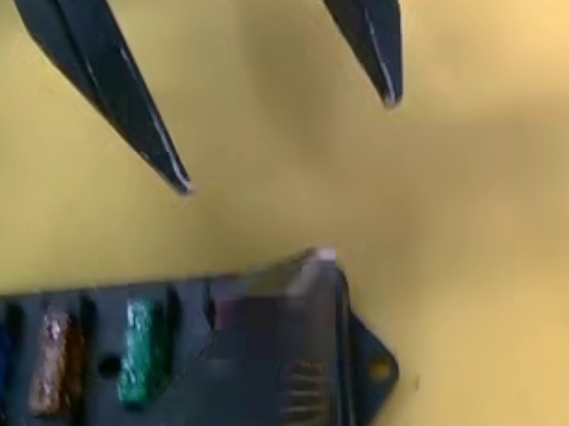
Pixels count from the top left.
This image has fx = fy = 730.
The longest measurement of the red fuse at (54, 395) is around twenty-two millimetres.
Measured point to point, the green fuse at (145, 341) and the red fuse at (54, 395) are twenty millimetres apart.
